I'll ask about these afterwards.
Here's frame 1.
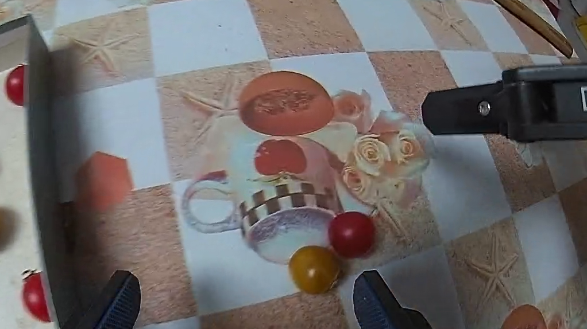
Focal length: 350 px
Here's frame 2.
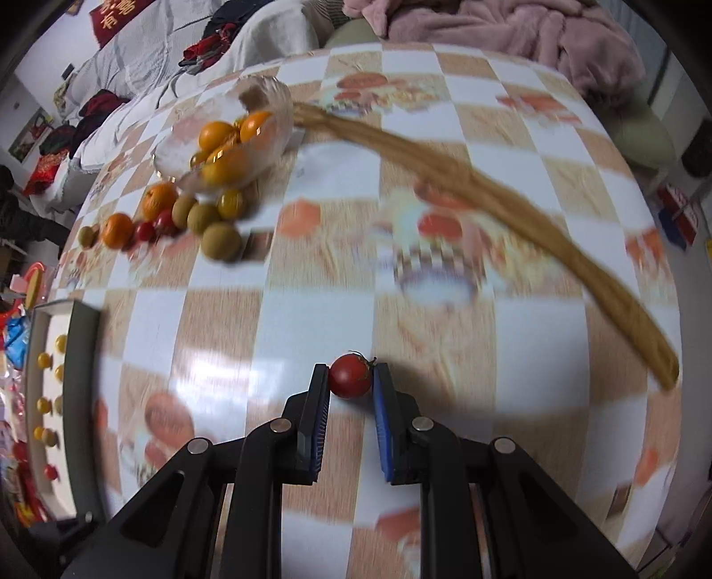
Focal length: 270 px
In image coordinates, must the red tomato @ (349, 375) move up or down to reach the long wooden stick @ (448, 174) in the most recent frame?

Up

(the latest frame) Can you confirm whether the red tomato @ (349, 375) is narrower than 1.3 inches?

Yes

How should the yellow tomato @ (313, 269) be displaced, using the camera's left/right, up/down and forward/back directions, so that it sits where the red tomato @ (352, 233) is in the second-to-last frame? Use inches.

0.8 inches right, 0.5 inches up, 0.3 inches forward

